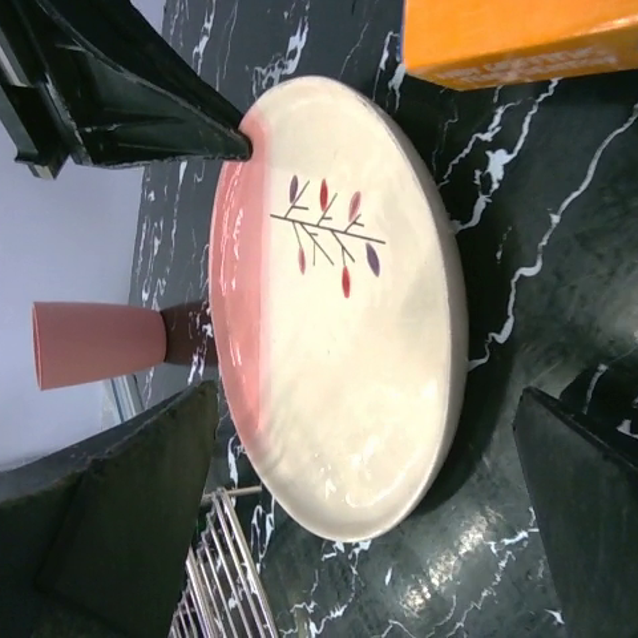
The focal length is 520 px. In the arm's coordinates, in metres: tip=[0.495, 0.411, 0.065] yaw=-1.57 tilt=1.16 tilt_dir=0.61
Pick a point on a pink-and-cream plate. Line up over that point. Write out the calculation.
Pink-and-cream plate: at (338, 298)
Going straight down, the gripper lands at: (454, 381)
Offset right in the picture ≈ -0.074 m
Offset up in the picture ≈ 0.030 m
Picture right, in the arm's axes = (cos(yaw), sin(yaw)) = (cos(-1.57), sin(-1.57)) = (0.001, -1.000)
Picture up, in the arm's axes = (-sin(yaw), cos(yaw)) = (1.000, 0.001)
Move = offset right × picture right + offset up × picture up = -0.074 × (0.001, -1.000) + 0.030 × (1.000, 0.001) = (0.030, 0.074) m
Goal = tip + move = (0.495, 0.411) + (0.030, 0.074) = (0.525, 0.485) m
Distance to move = √(0.030² + 0.074²) = 0.080 m
Lined up before moving (within 0.02 m)? 0.080 ≥ 0.02, so no
